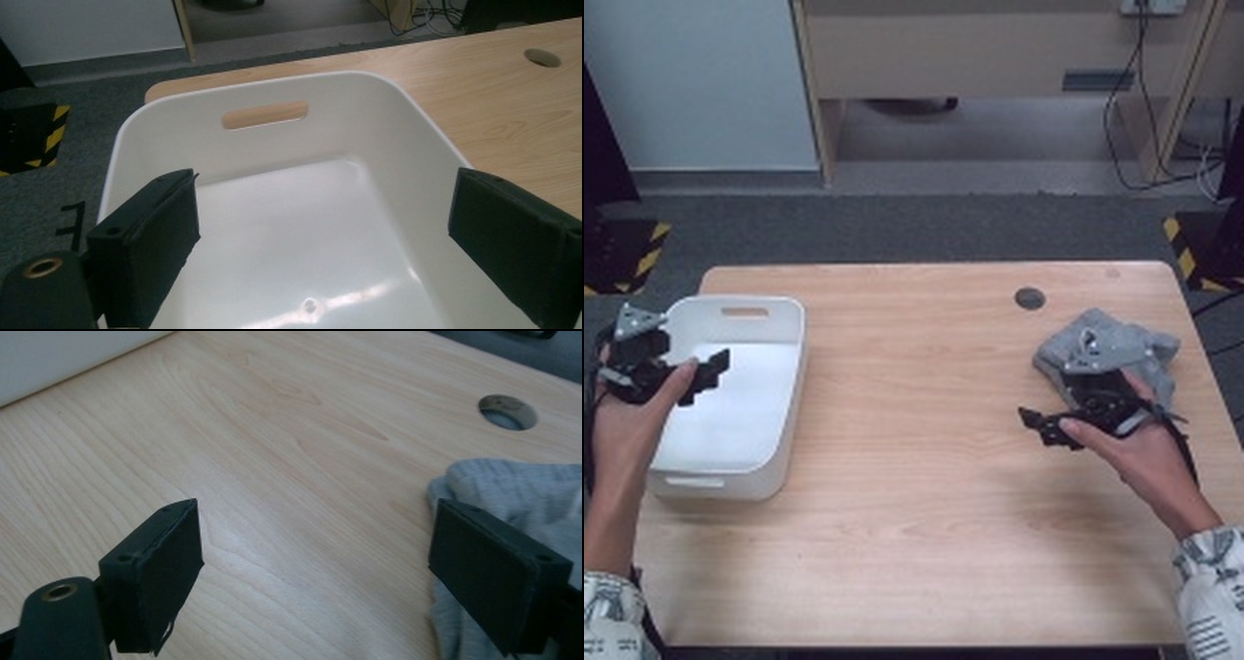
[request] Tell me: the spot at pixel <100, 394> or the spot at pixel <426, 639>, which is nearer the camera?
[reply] the spot at pixel <426, 639>
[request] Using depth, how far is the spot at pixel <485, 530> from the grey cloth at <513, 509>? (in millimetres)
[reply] 104 mm
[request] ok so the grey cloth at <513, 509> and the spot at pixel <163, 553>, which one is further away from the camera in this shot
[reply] the grey cloth at <513, 509>
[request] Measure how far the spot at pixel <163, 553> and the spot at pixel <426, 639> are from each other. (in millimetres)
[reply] 154 mm
